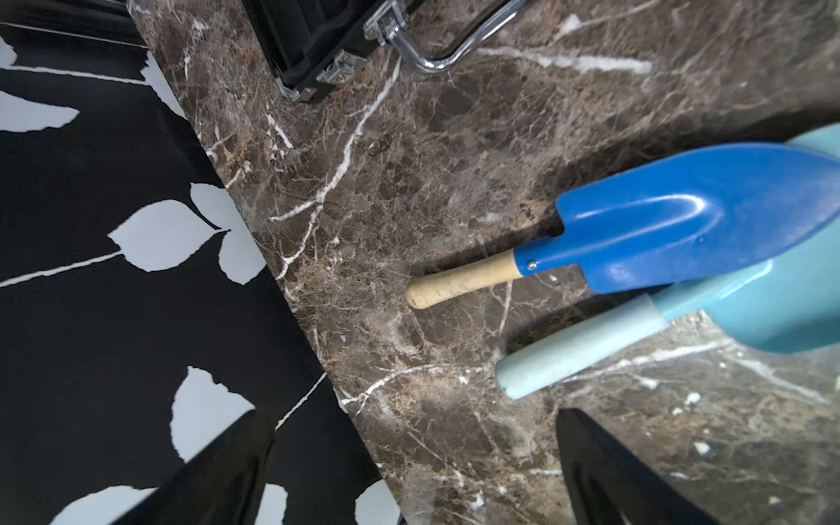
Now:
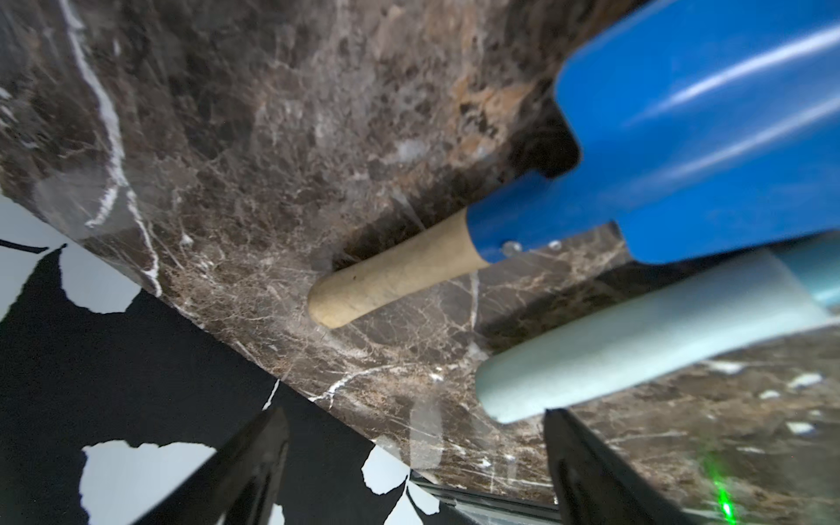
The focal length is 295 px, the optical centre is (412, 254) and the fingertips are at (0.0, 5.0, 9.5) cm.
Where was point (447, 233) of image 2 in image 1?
[503, 256]
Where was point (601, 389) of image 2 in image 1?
[569, 363]
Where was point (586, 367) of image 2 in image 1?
[562, 348]
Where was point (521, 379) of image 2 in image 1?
[526, 359]
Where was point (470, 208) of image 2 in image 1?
[515, 247]
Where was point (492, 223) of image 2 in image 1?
[525, 253]
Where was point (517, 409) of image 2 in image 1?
[519, 382]
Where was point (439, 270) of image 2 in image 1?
[495, 273]
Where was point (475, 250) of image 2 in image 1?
[515, 265]
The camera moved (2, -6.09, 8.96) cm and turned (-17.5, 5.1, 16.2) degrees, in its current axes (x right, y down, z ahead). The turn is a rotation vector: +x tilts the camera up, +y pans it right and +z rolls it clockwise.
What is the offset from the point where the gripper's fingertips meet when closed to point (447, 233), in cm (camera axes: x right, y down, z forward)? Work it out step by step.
Same point in image 1: (503, 256)
Lens distortion: small
With the camera's turn undone = (503, 256) rotated by (17.5, -5.1, -16.2) degrees = (463, 142)
Disparity in y = 142 − 233 = -91 px
Pixels from centre = 142 − 254 = -112 px
Depth = (focal length × move down − pixels from centre × move ahead) / disparity = (295 × (-6.09) − (-112) × 8.96) / (-91) = (-1796.55 − (-1003.52)) / (-91) = -793.03 / (-91) = 8.7 cm
Right of the camera = (x − centre x) × depth / focal length = (447 − 412) × 8.7 / 295 = 1.0 cm
Down from the camera = (y − centre y) × depth / focal length = (233 − 254) × 8.7 / 295 = -0.6 cm
From the fingertips = (right, down, depth) − fingertips = (1.0, -0.6, 8.7) − (0.0, 5.0, 9.5) = (1.0, -5.6, -0.8) cm
If I closed now, would that point be between the fingertips? no
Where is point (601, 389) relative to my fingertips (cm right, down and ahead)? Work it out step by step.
Same point in image 1: (569, 363)
Lens distortion: small
With the camera's turn undone = (569, 363) rotated by (17.5, -5.1, -16.2) degrees = (541, 227)
Disparity in y = 227 − 389 = -162 px
Pixels from centre = 227 − 254 = -27 px
Depth = (focal length × move down − pixels from centre × move ahead) / disparity = (295 × (-6.09) − (-27) × 8.96) / (-162) = (-1796.55 − (-241.92)) / (-162) = -1554.63 / (-162) = 9.6 cm
Right of the camera ≈ 6.2 cm
Down from the camera ≈ 4.1 cm
From the fingertips = (right, down, depth) − fingertips = (6.2, 4.1, 9.6) − (0.0, 5.0, 9.5) = (6.2, -0.9, 0.1) cm
If I closed now, would that point be between the fingertips? no
